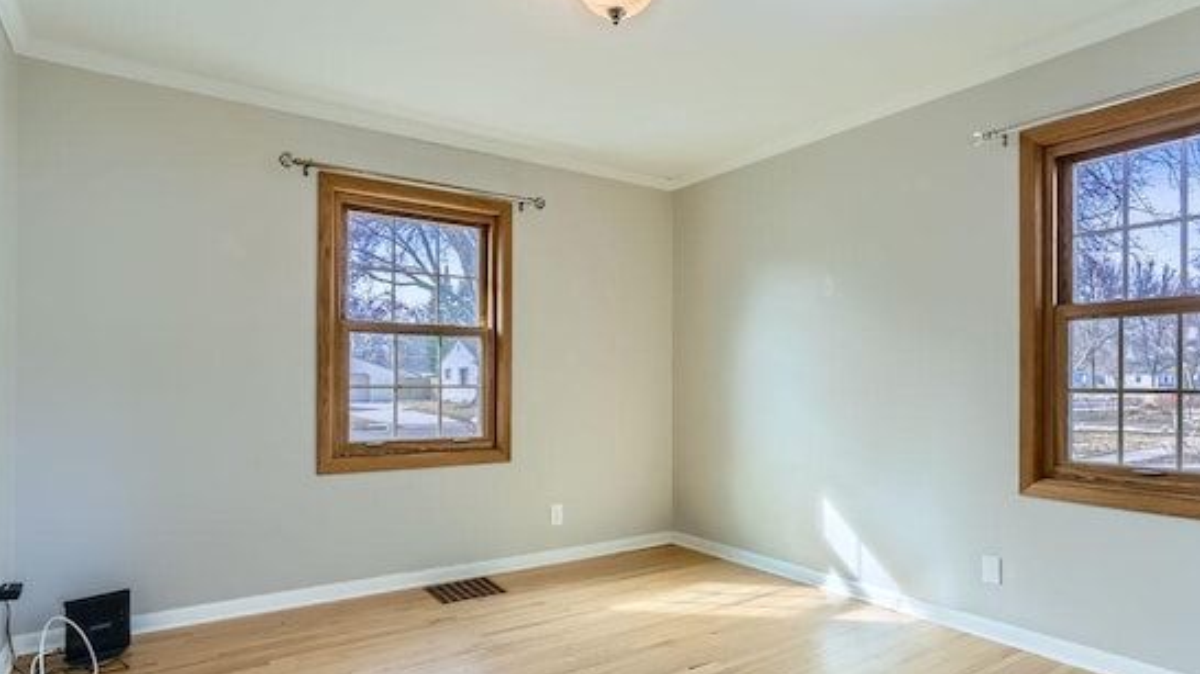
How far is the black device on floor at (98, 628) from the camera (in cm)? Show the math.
Edge pixels: (87, 596), (87, 668)
Actual size ~ 29.3 cm
Size in the image = 668 - 596 = 72 px
Focal length ~ 700 px
Distance = focal length * actual size / size in the image = 700 * 29.3 / 72 = 284.9 cm
